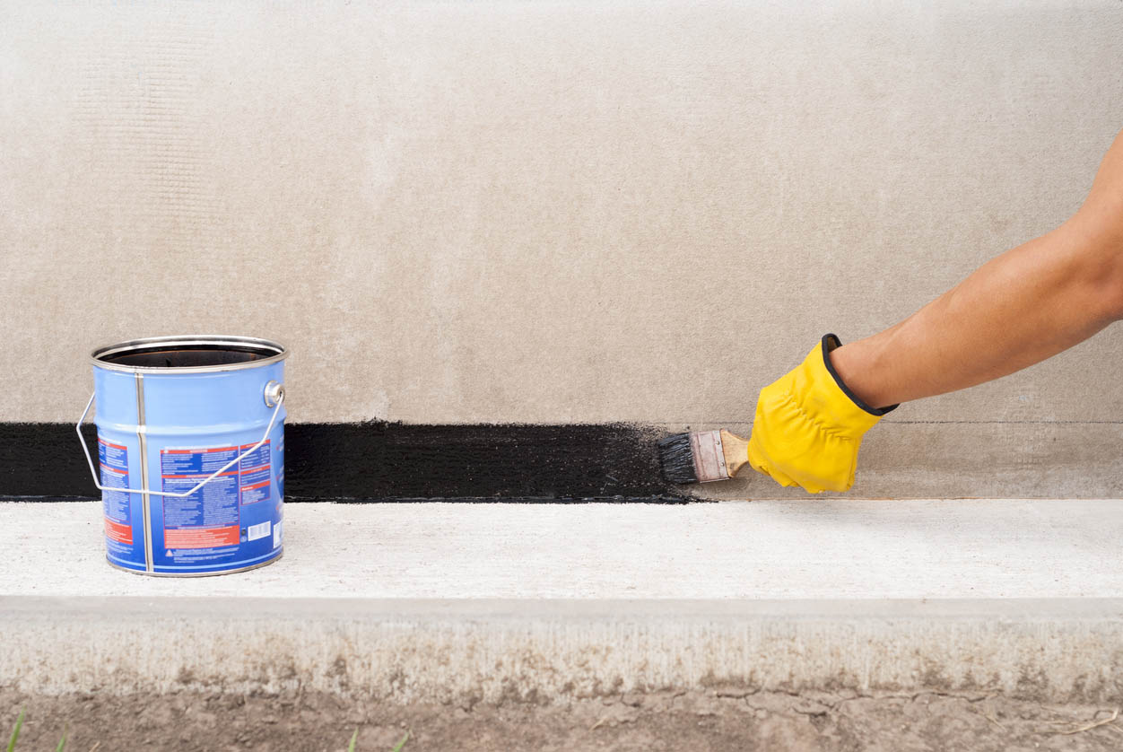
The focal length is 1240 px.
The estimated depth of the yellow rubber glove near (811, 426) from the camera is 108.1 centimeters.
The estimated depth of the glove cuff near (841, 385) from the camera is 105.3 centimeters.
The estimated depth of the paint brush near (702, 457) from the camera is 117.7 centimeters.
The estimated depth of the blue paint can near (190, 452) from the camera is 94.5 centimeters.
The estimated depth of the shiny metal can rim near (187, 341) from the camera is 103.3 centimeters.
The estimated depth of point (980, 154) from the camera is 117.2 centimeters.
